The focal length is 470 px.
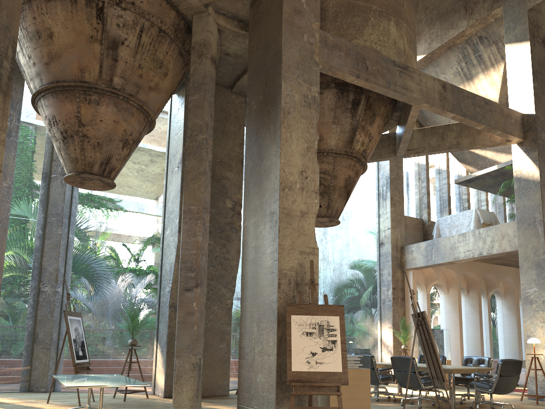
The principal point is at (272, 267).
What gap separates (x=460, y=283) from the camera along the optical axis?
48.6ft

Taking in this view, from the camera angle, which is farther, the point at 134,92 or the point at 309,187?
the point at 134,92

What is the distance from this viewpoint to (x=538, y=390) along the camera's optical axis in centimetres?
975

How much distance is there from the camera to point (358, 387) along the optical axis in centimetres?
677

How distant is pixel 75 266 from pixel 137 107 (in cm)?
3372

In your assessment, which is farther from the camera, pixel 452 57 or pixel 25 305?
pixel 25 305

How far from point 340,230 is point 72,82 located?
5202cm

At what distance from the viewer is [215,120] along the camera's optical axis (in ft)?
32.0

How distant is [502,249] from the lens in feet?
36.8

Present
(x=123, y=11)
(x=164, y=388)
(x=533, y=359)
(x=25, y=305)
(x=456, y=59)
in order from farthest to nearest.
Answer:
(x=25, y=305) → (x=456, y=59) → (x=533, y=359) → (x=164, y=388) → (x=123, y=11)

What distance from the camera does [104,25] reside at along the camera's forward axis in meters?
6.96

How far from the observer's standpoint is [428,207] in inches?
585

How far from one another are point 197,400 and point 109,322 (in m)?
35.9

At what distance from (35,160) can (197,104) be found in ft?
131

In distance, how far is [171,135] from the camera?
1012 cm

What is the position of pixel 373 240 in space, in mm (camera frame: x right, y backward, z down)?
(13021, -60386, -3528)

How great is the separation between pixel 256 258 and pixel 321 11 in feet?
17.1

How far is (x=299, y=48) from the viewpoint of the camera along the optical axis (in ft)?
21.5

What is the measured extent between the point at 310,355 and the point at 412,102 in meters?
5.98

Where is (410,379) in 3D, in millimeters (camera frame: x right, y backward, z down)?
(2413, -8202, 1966)

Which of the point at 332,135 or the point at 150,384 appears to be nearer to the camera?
the point at 332,135

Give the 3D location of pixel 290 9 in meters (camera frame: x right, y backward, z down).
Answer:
(0.25, -6.55, -3.61)

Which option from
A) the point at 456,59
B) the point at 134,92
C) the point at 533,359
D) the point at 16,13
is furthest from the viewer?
the point at 456,59
